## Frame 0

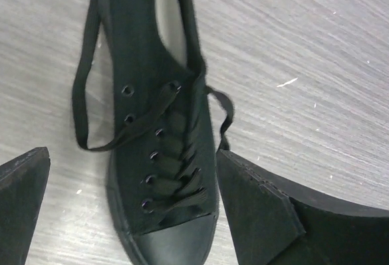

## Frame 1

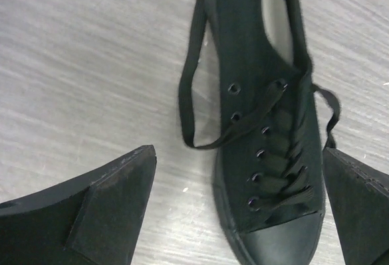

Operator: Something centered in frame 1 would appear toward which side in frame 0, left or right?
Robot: left
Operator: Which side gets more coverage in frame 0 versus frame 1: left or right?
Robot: right
